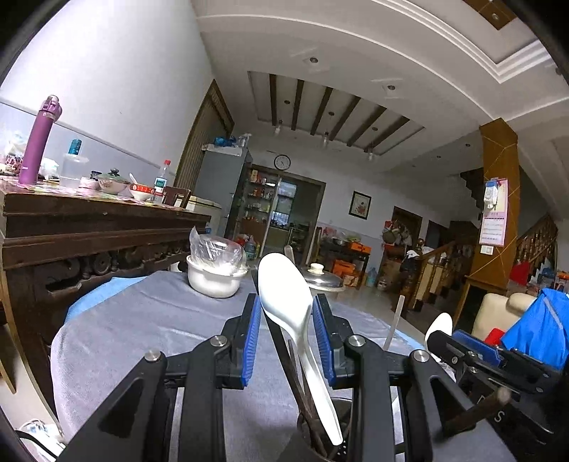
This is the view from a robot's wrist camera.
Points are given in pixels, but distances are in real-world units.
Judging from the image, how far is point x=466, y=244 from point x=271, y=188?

4.27 m.

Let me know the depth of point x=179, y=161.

2.33 m.

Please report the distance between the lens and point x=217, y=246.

0.55 m.

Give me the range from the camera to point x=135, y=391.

0.05 m.

